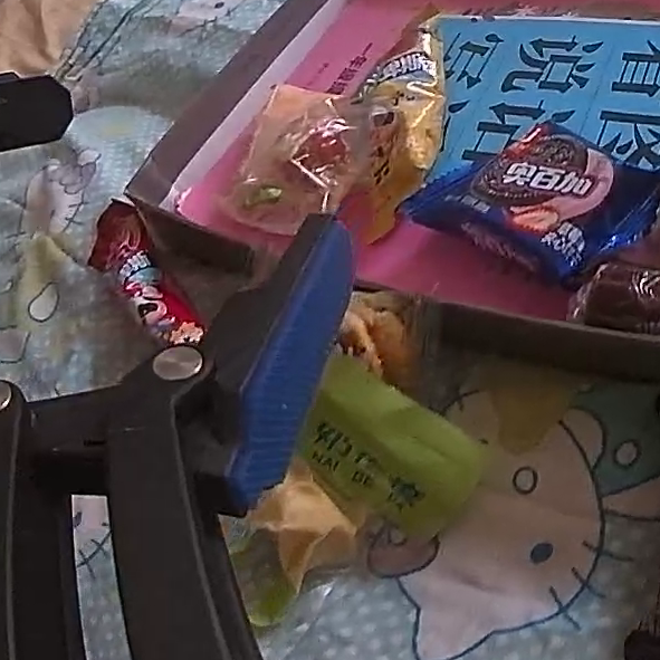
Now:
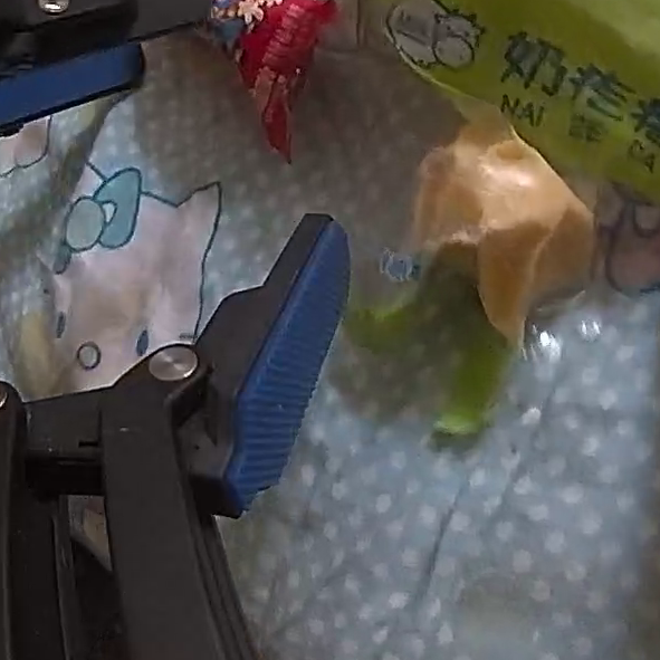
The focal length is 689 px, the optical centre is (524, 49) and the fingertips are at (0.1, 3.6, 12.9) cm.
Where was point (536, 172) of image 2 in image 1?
[320, 502]
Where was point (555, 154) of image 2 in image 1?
[342, 487]
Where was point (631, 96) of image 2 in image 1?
[386, 472]
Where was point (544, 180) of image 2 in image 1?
[324, 507]
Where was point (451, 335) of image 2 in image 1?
[268, 569]
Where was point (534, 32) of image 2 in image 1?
[333, 424]
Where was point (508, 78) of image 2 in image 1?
[318, 442]
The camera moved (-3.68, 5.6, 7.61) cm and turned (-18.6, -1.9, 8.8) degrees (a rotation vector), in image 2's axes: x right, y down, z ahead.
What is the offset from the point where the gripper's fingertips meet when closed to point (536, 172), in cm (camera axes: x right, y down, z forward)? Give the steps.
Same point in image 1: (320, 502)
Lens distortion: too large to triangulate
Depth by eye ≈ 11.1 cm
Right of the camera = (x - centre x) · depth / focal length = (536 - 524) · 11.1 / 689 = 0.2 cm
Down from the camera = (y - centre y) · depth / focal length = (172 - 49) · 11.1 / 689 = 2.0 cm
Offset = (right, down, depth) - fingertips = (0.2, 2.0, 11.1) - (0.1, 3.6, 12.9) = (0.1, -1.6, -1.8) cm
If I closed now, would that point be between the fingertips? no
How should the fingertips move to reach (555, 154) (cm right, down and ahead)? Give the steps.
Same point in image 1: (342, 487)
Lens distortion: too large to triangulate
Depth by eye ≈ 12.0 cm
Right of the camera = (x - centre x) · depth / focal length = (555 - 524) · 12.0 / 689 = 0.5 cm
Down from the camera = (y - centre y) · depth / focal length = (154 - 49) · 12.0 / 689 = 1.8 cm
Offset = (right, down, depth) - fingertips = (0.5, 1.8, 12.0) - (0.1, 3.6, 12.9) = (0.4, -1.8, -0.9) cm
If I closed now, would that point be between the fingertips? no
